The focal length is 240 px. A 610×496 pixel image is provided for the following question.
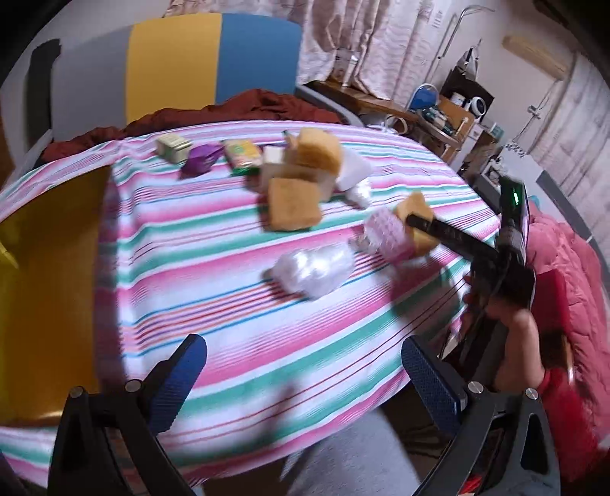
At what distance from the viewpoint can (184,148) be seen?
11.14 inches

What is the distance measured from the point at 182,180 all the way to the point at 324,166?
192mm

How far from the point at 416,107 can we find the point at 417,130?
23.1 centimetres

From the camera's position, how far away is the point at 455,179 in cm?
58.5

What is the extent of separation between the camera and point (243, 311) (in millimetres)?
193

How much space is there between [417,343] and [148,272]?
0.222 metres

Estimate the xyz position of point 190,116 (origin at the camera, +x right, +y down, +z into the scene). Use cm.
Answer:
(-24.8, -33.2, 39.6)

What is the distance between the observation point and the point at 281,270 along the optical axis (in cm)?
20.1

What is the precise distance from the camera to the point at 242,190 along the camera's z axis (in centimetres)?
29.1

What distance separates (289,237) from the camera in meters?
0.258

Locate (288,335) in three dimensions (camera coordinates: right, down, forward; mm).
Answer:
(-12, 57, 190)

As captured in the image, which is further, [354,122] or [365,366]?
[354,122]

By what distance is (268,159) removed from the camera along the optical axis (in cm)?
26.3

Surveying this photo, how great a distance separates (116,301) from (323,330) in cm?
19.7

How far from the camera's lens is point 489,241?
410 millimetres

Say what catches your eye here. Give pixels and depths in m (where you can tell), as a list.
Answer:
- pink bubbled pack (385, 237): 0.259 m
- purple wrapper (200, 160): 0.265 m
- small tin (174, 147): 0.274 m
- green-yellow packet (242, 155): 0.314 m
- clear bag (313, 271)
- gold box (46, 290)

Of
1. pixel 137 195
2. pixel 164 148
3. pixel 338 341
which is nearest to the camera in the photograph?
pixel 338 341

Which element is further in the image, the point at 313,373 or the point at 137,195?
the point at 137,195
